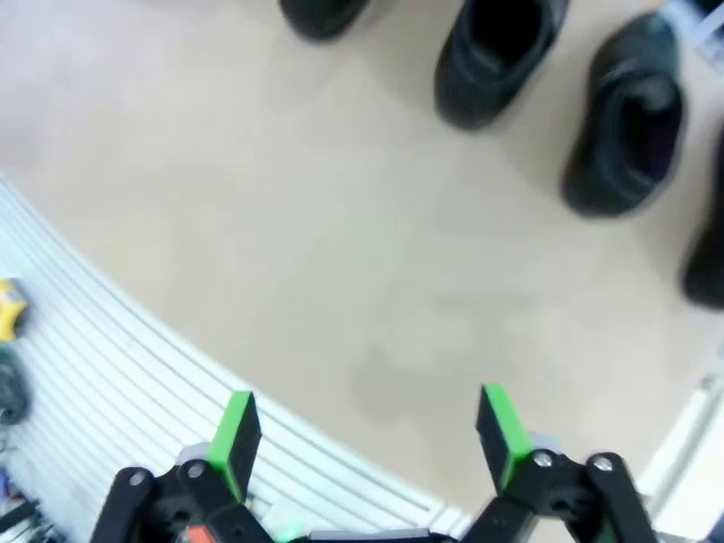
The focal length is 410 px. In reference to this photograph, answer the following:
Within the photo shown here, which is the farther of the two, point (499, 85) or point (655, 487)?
point (655, 487)

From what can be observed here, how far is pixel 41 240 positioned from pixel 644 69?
0.82 m

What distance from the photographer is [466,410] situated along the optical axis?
346mm

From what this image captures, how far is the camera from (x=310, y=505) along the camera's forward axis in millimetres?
499

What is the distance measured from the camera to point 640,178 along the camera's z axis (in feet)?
0.79

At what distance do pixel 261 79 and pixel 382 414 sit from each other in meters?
0.33

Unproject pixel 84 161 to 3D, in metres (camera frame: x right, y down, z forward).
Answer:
(-0.309, -0.132, 0.370)

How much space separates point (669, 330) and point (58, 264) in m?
0.82

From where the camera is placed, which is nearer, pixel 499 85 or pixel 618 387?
pixel 499 85

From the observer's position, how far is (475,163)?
1.110ft

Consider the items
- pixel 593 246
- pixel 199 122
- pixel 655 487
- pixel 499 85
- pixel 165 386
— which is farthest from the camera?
pixel 655 487

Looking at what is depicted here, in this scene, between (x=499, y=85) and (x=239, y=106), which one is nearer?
(x=499, y=85)

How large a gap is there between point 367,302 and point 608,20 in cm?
39.8

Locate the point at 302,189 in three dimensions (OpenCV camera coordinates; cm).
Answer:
(-5.1, -7.9, 35.1)

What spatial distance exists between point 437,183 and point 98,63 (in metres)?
0.41

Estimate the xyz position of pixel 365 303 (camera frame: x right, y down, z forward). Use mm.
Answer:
(4, 21, 350)

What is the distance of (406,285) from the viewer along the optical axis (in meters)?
0.35

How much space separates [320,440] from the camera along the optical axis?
0.50 m

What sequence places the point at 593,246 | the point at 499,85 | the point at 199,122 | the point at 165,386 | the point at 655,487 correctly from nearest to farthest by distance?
the point at 499,85
the point at 593,246
the point at 199,122
the point at 165,386
the point at 655,487

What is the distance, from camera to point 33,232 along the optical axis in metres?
0.53

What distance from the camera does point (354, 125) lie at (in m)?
0.35

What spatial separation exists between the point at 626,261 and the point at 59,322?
0.77 metres

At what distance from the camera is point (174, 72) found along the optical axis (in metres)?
0.36
